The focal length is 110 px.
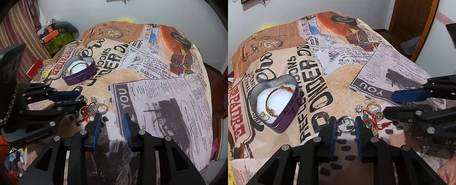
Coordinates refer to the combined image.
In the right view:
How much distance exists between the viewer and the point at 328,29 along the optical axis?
0.494 m

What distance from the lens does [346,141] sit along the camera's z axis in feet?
0.358

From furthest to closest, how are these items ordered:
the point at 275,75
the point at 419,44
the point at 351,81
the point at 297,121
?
1. the point at 419,44
2. the point at 275,75
3. the point at 351,81
4. the point at 297,121

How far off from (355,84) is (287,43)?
1.243 feet

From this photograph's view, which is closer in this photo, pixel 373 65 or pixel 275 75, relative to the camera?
pixel 275 75

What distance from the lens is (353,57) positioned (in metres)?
0.234

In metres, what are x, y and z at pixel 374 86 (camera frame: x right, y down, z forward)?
(0.057, -0.010, 0.179)

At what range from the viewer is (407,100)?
0.429ft

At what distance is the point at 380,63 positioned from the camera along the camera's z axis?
26.6 centimetres

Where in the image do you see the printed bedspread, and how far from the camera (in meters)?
(342, 79), 0.180 meters

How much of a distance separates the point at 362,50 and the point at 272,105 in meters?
0.264

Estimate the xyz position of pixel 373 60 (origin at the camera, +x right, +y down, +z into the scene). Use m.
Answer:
(0.082, -0.086, 0.264)

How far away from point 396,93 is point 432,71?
3.894ft

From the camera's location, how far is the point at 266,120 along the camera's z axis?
0.412 ft

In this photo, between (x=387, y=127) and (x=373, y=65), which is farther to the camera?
(x=373, y=65)

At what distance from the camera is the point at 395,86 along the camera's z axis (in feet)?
0.610

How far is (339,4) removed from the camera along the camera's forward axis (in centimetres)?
104.3

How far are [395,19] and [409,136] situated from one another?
2.157 m
